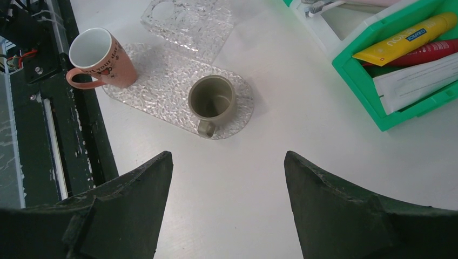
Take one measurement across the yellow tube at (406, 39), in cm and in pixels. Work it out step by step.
Actual size ≈ 2.9 cm
Endpoints: (402, 31), (412, 51)
Size in pixels = √((412 - 402)² + (51 - 31)²) = 22 px
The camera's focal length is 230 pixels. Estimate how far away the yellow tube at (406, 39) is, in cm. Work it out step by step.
Distance from the camera = focal length · actual size / size in pixels = 230 · 2.9 / 22 = 30.3 cm
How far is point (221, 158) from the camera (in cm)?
34.8
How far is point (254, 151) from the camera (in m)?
0.34
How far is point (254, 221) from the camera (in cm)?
31.6
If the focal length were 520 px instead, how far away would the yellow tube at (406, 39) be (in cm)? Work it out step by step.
Distance from the camera = focal length · actual size / size in pixels = 520 · 2.9 / 22 = 68.5 cm
